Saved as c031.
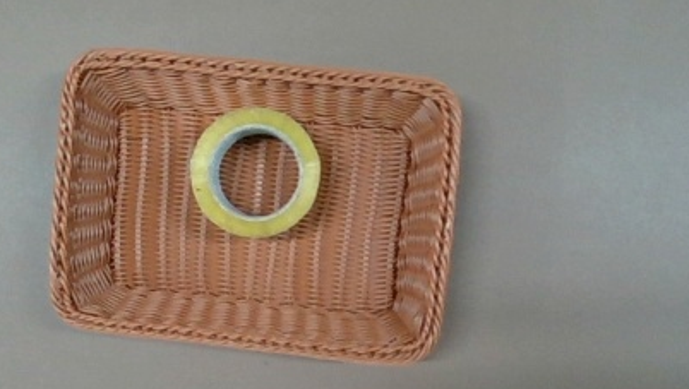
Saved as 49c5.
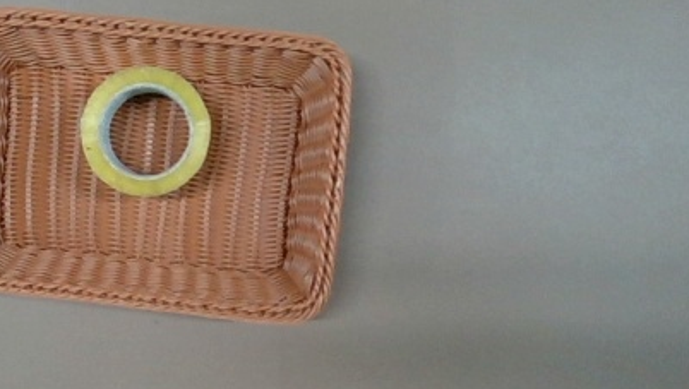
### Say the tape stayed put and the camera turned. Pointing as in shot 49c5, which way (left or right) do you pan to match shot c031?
left

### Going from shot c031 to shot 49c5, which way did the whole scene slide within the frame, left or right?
left

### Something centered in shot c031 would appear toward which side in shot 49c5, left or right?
left

